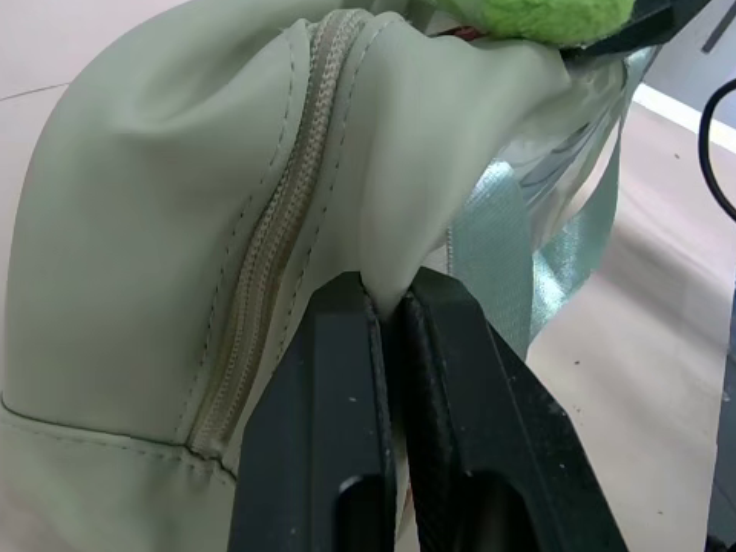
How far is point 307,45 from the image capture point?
10.2 centimetres

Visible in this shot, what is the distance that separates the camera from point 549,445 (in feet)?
0.212

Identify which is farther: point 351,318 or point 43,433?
point 43,433

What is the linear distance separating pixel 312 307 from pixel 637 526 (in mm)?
215

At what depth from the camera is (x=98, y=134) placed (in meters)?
0.099

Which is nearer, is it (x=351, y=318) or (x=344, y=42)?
(x=351, y=318)

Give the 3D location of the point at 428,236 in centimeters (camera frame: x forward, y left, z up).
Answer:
(9.0, -0.9, 0.6)

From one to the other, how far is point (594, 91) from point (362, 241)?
9.5 centimetres

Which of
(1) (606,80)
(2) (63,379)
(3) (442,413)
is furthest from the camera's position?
(1) (606,80)

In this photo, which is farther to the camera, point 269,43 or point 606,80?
point 606,80

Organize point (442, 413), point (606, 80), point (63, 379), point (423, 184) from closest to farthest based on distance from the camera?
point (442, 413) < point (423, 184) < point (63, 379) < point (606, 80)

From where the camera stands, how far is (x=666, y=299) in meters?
0.377

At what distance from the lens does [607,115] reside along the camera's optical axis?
0.566ft

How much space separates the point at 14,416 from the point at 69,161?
2.11 inches

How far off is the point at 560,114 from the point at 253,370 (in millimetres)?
92

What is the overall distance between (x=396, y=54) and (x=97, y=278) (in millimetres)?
65

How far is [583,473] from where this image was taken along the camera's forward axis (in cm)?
6.3

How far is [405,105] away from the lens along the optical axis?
0.305 feet

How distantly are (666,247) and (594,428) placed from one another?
0.210 m

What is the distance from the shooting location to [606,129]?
179 millimetres

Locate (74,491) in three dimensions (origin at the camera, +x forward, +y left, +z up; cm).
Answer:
(12.3, 6.2, -4.5)

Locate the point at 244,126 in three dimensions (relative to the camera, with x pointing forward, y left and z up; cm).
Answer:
(9.8, 2.0, 2.5)

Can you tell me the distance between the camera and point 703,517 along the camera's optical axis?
0.255 meters
